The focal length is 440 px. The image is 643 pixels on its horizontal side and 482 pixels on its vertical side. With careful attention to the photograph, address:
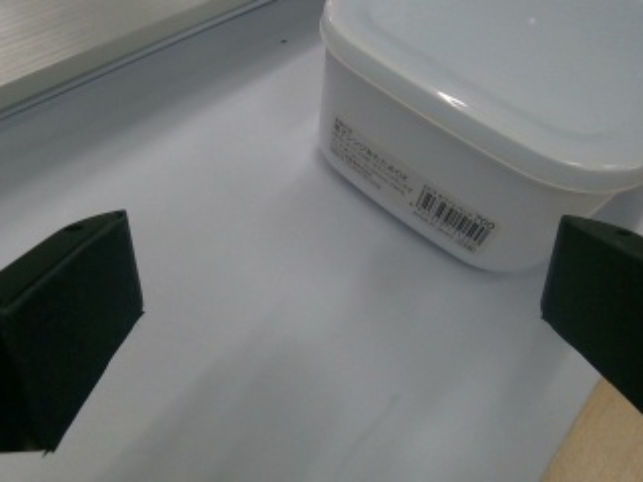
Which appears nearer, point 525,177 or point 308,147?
point 525,177

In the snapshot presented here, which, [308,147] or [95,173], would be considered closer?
[95,173]

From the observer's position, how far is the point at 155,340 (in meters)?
0.138

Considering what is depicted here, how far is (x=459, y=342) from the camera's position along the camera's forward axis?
0.150 m

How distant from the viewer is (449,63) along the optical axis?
0.125m

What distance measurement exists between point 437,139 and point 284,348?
82 millimetres

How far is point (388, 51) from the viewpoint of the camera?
0.126 meters

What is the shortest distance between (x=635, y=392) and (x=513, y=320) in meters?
0.086

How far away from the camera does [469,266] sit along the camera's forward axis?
0.554ft

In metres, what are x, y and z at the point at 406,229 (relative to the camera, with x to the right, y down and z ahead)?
(0.034, -0.004, 0.176)

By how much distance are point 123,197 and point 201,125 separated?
0.050 meters

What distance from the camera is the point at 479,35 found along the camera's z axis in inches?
5.28

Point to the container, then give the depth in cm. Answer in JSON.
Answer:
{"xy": [529, 121], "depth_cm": 11.8}

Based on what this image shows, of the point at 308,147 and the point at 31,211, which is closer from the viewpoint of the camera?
the point at 31,211

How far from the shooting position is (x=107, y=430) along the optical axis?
0.401 feet

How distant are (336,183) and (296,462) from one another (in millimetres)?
108

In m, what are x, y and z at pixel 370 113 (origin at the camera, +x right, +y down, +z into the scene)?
(0.016, -0.042, 0.145)

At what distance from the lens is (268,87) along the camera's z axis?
8.47 inches
